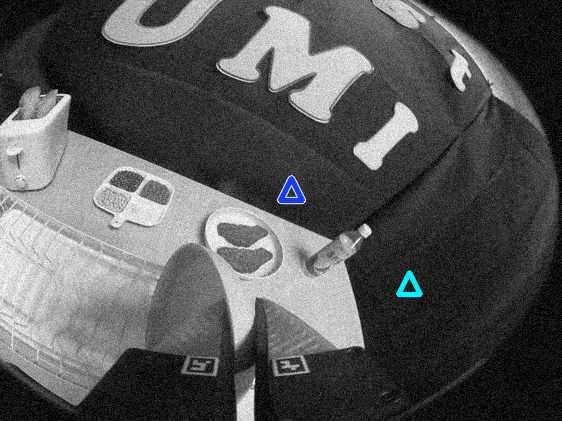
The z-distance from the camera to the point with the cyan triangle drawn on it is 76.3 centimetres.
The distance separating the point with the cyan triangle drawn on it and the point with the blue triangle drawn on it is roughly 68.1 centimetres.
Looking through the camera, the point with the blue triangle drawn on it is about 71.6 centimetres away.
